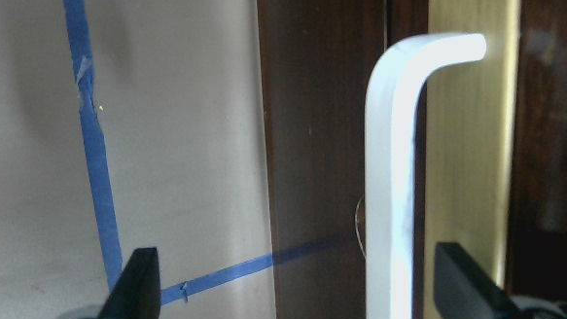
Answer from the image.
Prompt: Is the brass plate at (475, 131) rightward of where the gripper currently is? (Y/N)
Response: Y

